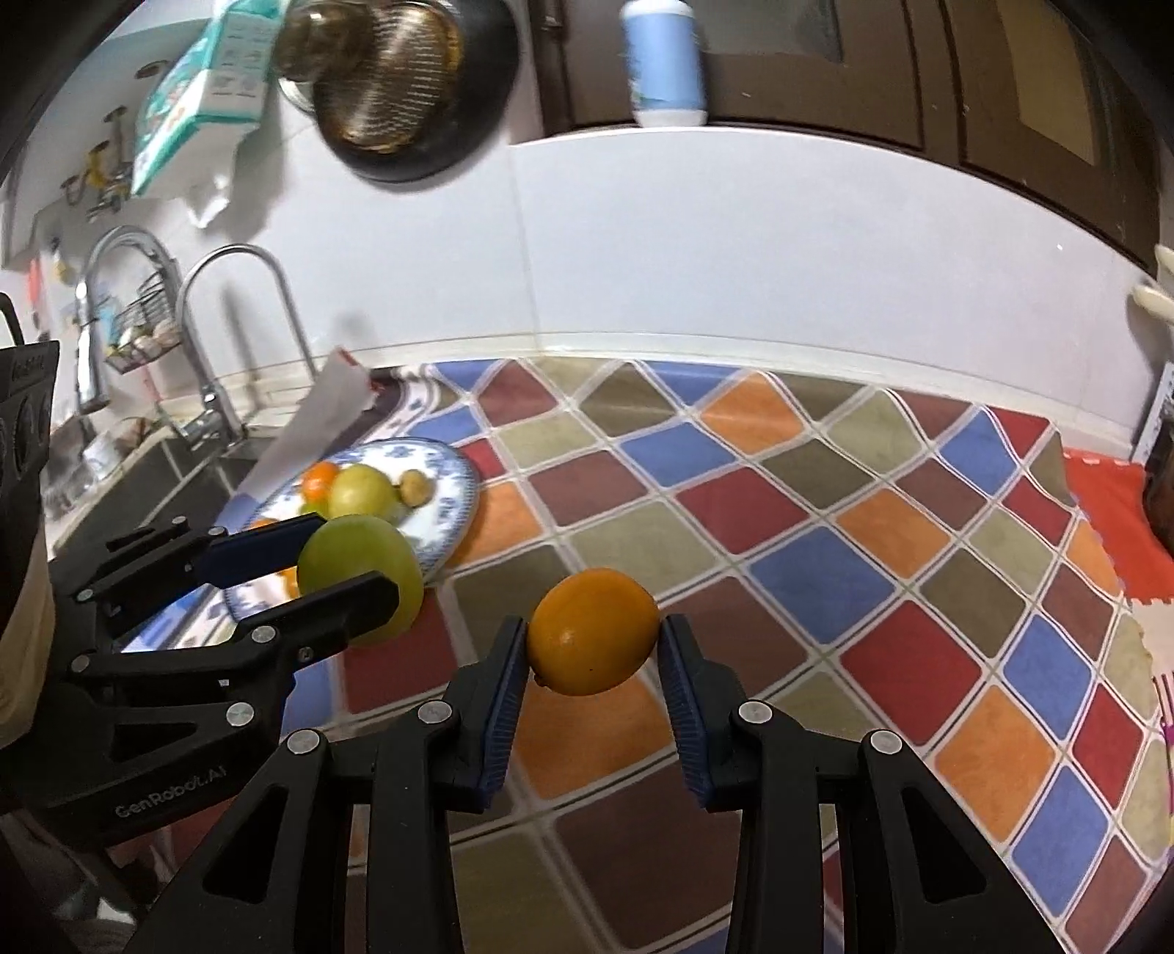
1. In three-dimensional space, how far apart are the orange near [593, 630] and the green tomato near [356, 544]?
Roughly 0.093 m.
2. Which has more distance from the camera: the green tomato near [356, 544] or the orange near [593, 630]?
The green tomato.
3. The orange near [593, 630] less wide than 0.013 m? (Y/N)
N.
